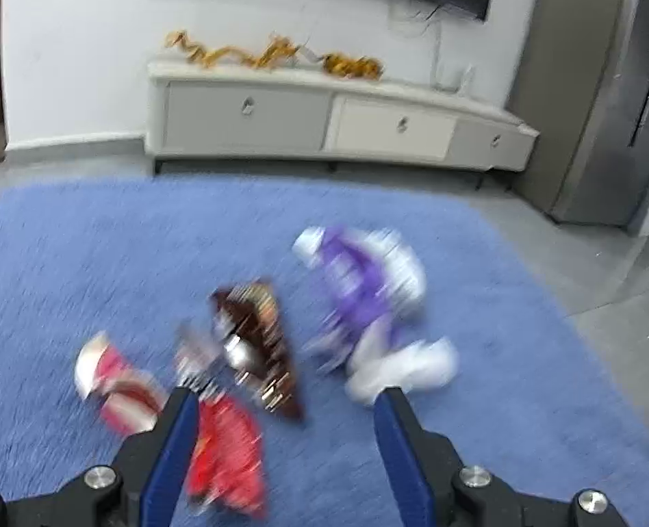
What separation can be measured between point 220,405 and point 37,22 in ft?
5.28

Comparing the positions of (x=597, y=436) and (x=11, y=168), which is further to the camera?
(x=11, y=168)

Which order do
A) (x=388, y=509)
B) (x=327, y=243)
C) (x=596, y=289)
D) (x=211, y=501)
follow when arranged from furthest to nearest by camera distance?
(x=596, y=289), (x=327, y=243), (x=388, y=509), (x=211, y=501)

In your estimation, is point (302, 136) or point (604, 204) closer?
point (302, 136)

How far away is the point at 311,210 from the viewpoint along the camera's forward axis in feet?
1.43

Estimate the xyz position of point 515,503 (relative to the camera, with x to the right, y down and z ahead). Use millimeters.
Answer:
(39, 46, 67)

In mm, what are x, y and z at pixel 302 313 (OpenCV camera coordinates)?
(-16, 37, 308)

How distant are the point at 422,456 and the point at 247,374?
166 millimetres

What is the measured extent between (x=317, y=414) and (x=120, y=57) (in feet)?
5.09

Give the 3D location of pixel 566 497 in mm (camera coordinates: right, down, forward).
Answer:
(165, 151, 213)

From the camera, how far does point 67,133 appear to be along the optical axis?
1376mm

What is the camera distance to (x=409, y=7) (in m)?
1.61

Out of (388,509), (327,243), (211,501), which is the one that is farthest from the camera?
(327,243)

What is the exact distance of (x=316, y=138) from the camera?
153.2cm

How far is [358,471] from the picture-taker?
212 millimetres

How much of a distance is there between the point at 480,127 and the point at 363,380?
1850 millimetres

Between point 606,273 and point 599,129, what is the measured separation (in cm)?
69.0

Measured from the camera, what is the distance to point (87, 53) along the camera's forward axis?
1.23m

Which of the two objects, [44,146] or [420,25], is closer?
[44,146]

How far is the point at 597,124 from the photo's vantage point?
1638 mm

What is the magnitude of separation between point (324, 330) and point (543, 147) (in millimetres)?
2132

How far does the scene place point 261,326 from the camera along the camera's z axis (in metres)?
0.25

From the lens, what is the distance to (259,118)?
1.39m
